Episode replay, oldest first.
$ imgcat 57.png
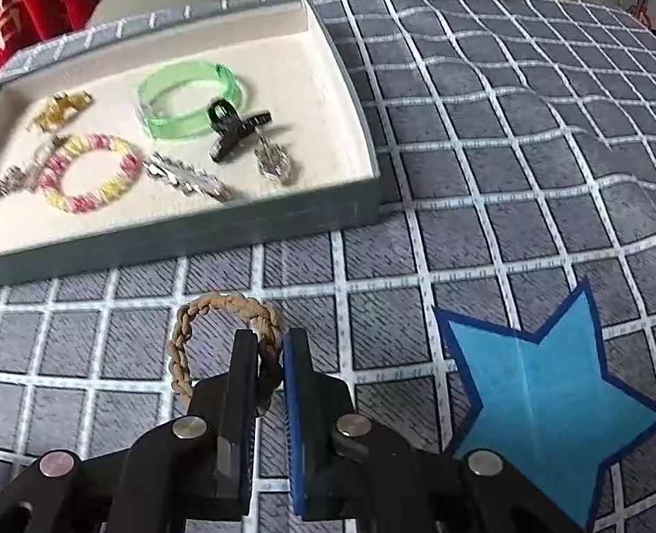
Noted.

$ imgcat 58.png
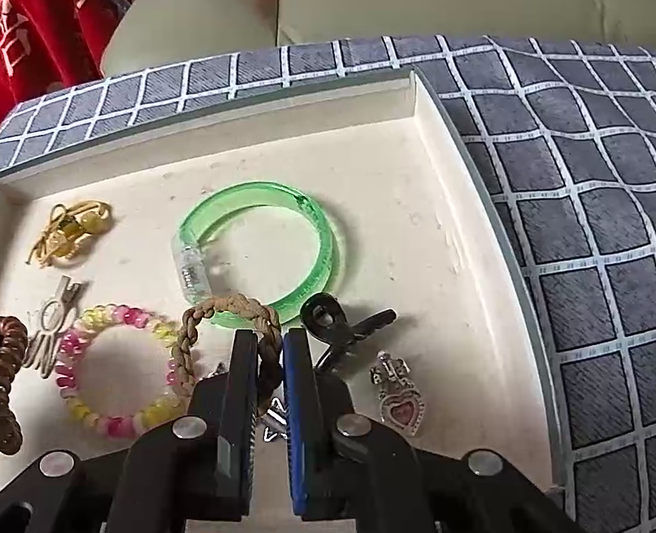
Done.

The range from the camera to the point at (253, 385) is ten centimetres.
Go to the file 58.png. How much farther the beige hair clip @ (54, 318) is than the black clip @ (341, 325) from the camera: three centimetres.
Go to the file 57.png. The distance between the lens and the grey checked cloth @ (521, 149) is twenty-four centimetres.
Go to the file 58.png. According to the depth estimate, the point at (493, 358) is seventeen centimetres from the camera.
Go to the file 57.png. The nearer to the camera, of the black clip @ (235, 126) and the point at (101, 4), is the black clip @ (235, 126).
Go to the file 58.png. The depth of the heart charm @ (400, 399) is sixteen centimetres.
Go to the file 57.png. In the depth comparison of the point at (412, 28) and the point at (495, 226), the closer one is the point at (495, 226).
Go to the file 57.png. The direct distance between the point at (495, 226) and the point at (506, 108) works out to ten centimetres.
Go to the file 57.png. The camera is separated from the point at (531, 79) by twenty-seven centimetres.
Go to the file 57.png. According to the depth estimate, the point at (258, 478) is fifteen centimetres from the camera.
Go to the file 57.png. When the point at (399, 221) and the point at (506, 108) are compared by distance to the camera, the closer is the point at (399, 221).
